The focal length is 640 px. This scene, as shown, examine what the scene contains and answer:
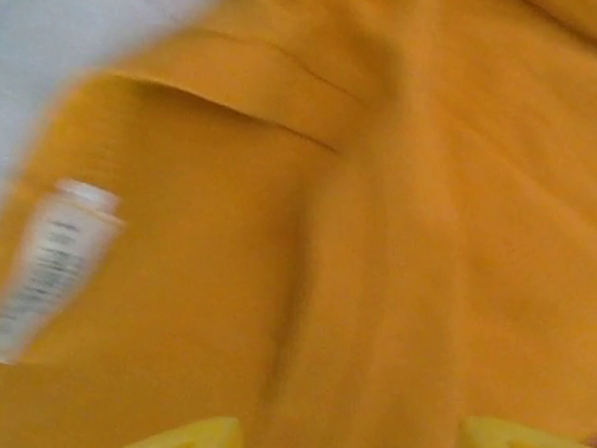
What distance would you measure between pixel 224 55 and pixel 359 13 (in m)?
0.041

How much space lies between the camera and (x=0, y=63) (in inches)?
6.39

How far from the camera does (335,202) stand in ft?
0.575

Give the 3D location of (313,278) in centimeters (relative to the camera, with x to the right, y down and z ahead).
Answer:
(0.4, 1.5, 17.1)

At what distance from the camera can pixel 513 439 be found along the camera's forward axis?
0.077 meters

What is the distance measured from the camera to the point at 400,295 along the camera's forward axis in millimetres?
176

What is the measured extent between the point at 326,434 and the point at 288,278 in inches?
1.64

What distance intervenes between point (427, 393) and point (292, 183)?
0.069m

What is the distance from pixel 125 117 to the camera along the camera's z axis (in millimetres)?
165

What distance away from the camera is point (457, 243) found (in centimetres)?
18.1

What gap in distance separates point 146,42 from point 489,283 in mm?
117

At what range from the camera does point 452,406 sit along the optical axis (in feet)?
0.572

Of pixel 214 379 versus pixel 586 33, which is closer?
pixel 214 379

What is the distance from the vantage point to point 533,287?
18.5 cm

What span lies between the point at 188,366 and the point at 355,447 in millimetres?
49

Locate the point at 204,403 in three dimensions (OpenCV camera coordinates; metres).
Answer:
(-0.023, 0.045, 0.161)

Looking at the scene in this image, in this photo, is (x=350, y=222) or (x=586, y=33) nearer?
(x=350, y=222)

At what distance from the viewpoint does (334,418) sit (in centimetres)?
16.8

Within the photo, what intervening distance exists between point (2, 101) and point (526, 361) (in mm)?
158

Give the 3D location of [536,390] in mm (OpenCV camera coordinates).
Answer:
(70, 49, 181)

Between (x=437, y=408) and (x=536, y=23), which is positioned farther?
(x=536, y=23)
